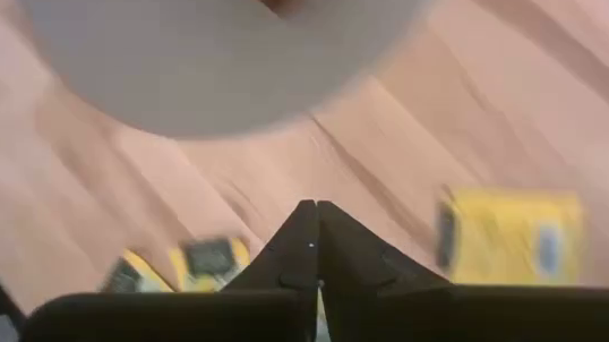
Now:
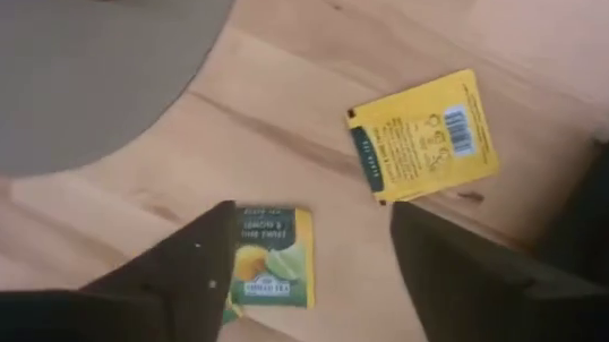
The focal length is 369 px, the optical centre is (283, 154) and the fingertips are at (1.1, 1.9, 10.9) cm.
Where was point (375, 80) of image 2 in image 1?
[479, 167]
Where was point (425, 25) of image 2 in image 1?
[549, 141]
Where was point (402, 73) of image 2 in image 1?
[508, 170]
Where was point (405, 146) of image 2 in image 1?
[490, 244]
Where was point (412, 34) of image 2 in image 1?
[534, 144]
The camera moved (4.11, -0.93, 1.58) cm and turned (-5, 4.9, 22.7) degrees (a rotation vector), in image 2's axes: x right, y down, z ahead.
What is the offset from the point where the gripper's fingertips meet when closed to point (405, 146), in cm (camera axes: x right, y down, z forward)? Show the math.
Same point in image 1: (490, 244)
Lens distortion: small
Without the rotation = (490, 244) rotated by (5, -4.9, -22.7) degrees = (461, 132)
Disparity in x = 461 - 405 = 56 px
Pixels from centre = 461 - 283 = 178 px
Depth = (focal length · move right - pixels from centre · move ahead) / disparity = (369 · 4.11 - 178 · 1.58) / 56 = (1516.59 - 281.24) / 56 = 1235.35 / 56 = 22.1 cm
Right of the camera = (x - centre x) · depth / focal length = (405 - 283) · 22.1 / 369 = 7.3 cm
Down from the camera = (y - centre y) · depth / focal length = (146 - 154) · 22.1 / 369 = -0.5 cm
Offset = (right, down, depth) - fingertips = (7.3, -0.5, 22.1) - (1.1, 1.9, 10.9) = (6.2, -2.4, 11.2) cm
Between the fingers? no
